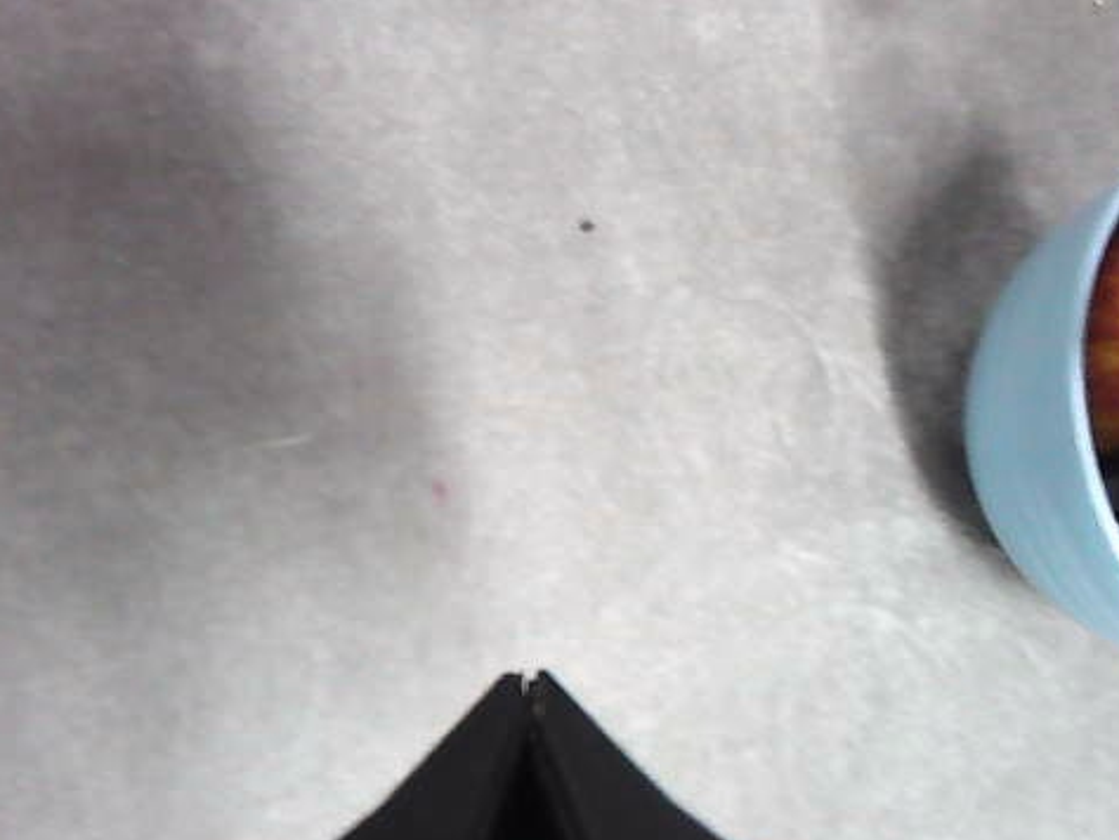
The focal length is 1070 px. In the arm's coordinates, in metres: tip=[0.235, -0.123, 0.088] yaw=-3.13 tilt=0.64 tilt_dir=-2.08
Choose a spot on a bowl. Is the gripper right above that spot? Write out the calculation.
Bowl: at (1025, 442)
Going straight down, the gripper lands at: (384, 700)
Error right in the image: about 0.122 m
Error up in the image: about 0.051 m
Image right, in the arm's axes = (cos(yaw), sin(yaw)) = (cos(-3.13), sin(-3.13)) = (-1.000, -0.012)
Image up, in the arm's axes = (-sin(yaw), cos(yaw)) = (0.012, -1.000)
Move = error right * image right + error up * image up = 0.122 * (-1.000, -0.012) + 0.051 * (0.012, -1.000) = (-0.121, -0.052) m
Goal = tip + move = (0.235, -0.123) + (-0.121, -0.052) = (0.114, -0.175) m
Distance to move = sqrt((-0.121)^2 + (-0.052)^2) = 0.132 m
Lined up (within 0.02 m)? 0.132 >= 0.02, so no
